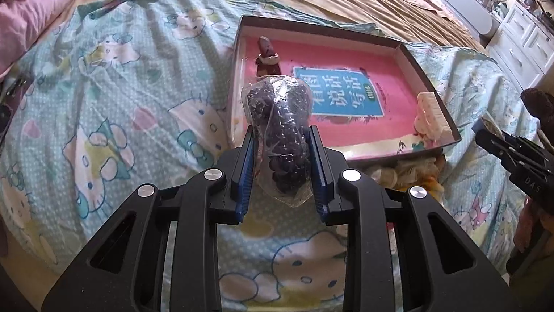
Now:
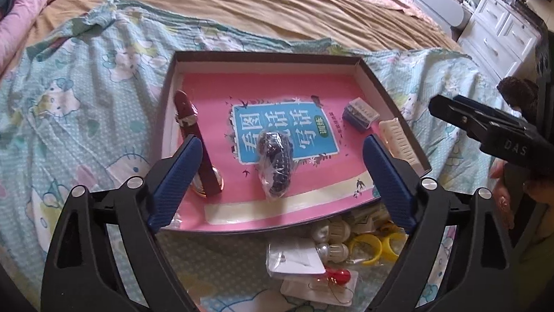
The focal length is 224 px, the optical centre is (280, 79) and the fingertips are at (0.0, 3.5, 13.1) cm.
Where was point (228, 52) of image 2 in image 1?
[290, 22]
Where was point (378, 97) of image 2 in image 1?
[416, 77]
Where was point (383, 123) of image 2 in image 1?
[422, 94]
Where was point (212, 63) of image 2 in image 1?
[275, 30]
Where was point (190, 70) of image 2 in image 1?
[253, 34]
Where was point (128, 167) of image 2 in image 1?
[194, 109]
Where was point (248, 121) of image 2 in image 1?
[308, 81]
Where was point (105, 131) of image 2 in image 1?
[168, 78]
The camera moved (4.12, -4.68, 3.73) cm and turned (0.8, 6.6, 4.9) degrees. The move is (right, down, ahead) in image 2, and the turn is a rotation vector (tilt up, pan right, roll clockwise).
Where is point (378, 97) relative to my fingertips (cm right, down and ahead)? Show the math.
Same point in image 1: (416, 77)
Lens distortion: too large to triangulate
Depth by eye ≈ 32.5 cm
Right of the camera ≈ 15.3 cm
Down from the camera ≈ 2.8 cm
From the fingertips = (right, down, depth) - fingertips = (15.3, 2.8, 32.5) - (0.0, 3.5, 13.1) = (15.3, -0.7, 19.4) cm
Between the fingers? no
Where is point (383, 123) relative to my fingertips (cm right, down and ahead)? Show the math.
Same point in image 1: (422, 94)
Lens distortion: too large to triangulate
Depth by eye ≈ 25.8 cm
Right of the camera ≈ 13.0 cm
Down from the camera ≈ 5.6 cm
From the fingertips = (right, down, depth) - fingertips = (13.0, 5.6, 25.8) - (0.0, 3.5, 13.1) = (13.0, 2.1, 12.7) cm
Between the fingers? no
